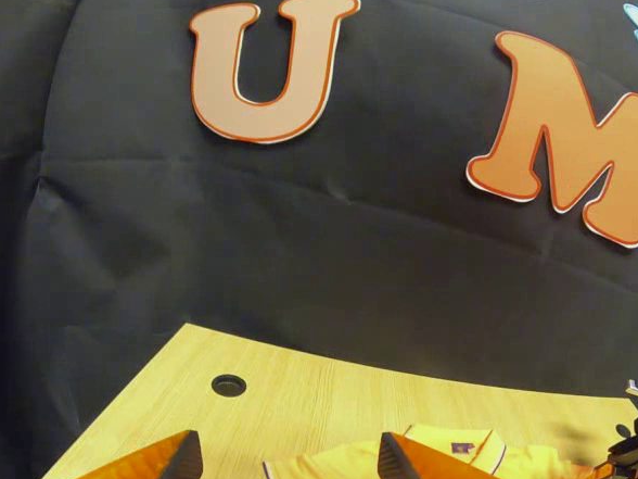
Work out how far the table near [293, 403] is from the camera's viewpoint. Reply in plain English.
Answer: The distance from the camera to the table near [293, 403] is 0.464 metres.
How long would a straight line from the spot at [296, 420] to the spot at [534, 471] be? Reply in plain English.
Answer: The estimated distance from the spot at [534, 471] to the spot at [296, 420] is 0.379 metres.
